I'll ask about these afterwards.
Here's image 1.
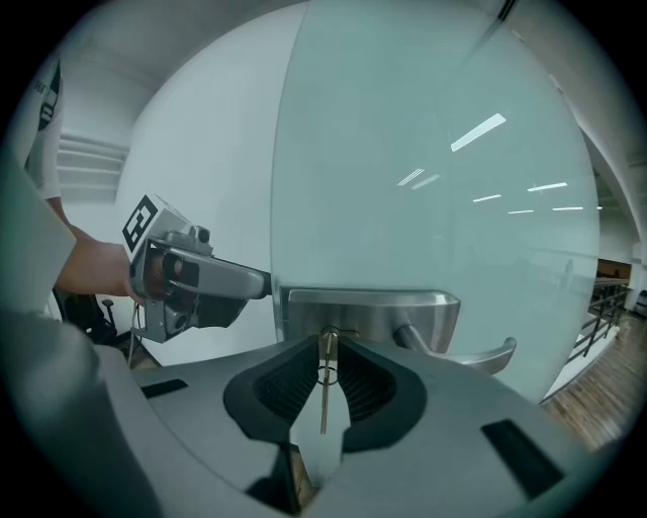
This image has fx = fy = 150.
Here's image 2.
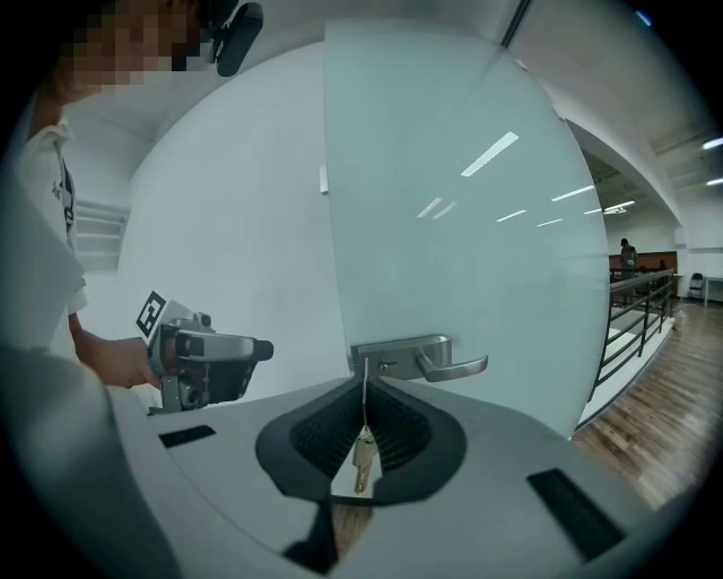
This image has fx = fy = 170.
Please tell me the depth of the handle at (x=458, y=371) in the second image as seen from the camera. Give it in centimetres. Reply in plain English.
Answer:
The distance between the lens and the handle at (x=458, y=371) in the second image is 22.8 centimeters.
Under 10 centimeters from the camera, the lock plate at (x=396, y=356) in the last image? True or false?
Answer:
false
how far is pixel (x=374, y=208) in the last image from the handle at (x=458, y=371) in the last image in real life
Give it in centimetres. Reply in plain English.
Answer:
A string stretched from the handle at (x=458, y=371) in the last image to pixel (x=374, y=208) in the last image would measure 29.6 centimeters.
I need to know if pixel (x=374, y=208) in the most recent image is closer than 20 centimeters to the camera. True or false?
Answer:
false
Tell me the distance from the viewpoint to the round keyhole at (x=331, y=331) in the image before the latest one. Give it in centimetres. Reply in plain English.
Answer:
The round keyhole at (x=331, y=331) in the image before the latest one has a depth from the camera of 13.4 centimeters.
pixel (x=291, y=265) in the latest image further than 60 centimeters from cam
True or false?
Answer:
false
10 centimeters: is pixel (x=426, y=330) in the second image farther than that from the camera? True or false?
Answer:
true
